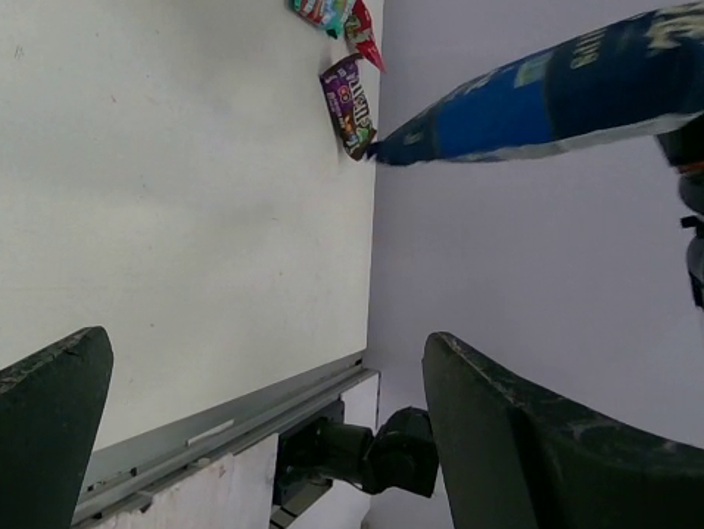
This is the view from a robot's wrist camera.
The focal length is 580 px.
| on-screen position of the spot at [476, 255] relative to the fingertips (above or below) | Above. |
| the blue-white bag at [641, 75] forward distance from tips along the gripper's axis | 6 inches. |
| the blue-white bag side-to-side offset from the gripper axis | 6 inches right. |
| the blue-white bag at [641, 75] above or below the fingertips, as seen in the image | Above. |
